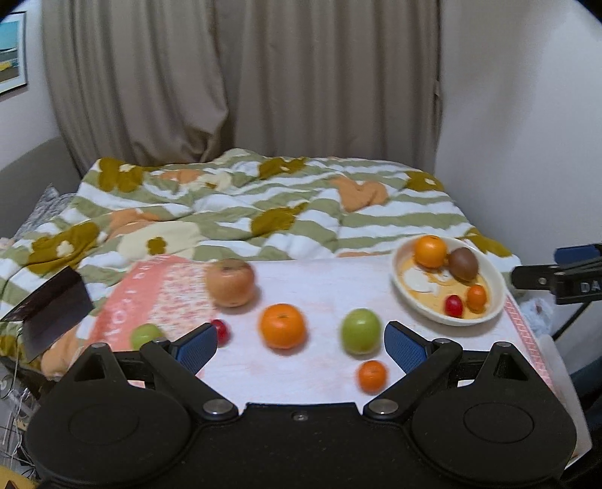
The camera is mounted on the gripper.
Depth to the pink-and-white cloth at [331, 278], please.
43.0 cm.
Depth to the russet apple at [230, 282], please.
35.3 cm.
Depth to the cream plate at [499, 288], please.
36.5 cm.
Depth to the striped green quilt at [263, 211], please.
93.2 cm.
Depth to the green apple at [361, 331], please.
30.5 cm.
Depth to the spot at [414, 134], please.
134.8 cm.
